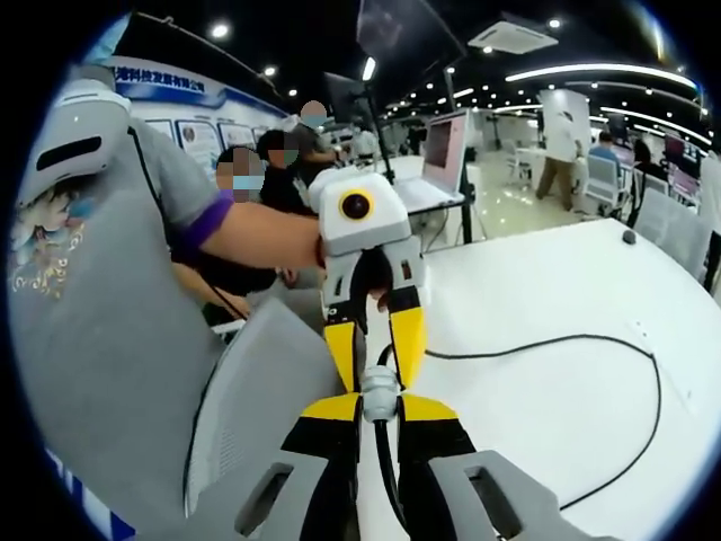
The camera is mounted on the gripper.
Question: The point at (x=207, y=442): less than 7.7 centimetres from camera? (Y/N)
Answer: N

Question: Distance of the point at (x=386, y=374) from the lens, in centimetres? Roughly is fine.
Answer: 12 centimetres

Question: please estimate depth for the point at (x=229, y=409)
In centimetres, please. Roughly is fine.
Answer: 20 centimetres

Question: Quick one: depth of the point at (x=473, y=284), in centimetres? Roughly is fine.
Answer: 51 centimetres

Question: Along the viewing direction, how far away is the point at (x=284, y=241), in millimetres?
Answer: 314 millimetres

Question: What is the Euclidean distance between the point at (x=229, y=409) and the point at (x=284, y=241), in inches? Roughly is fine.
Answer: 9 inches

